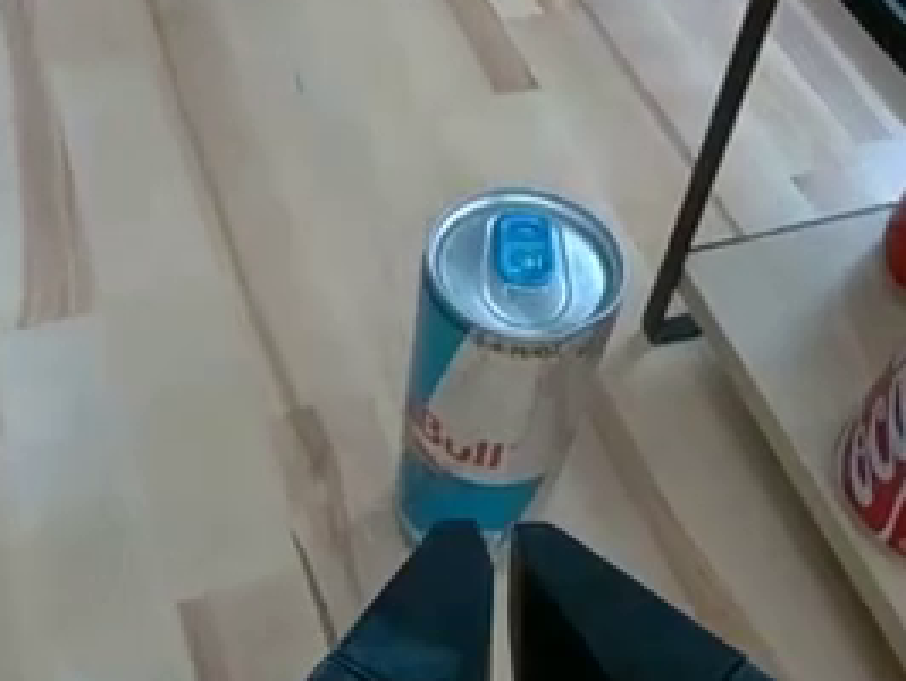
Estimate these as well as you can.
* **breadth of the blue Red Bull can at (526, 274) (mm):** 48
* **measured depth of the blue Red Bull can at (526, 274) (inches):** 11.1
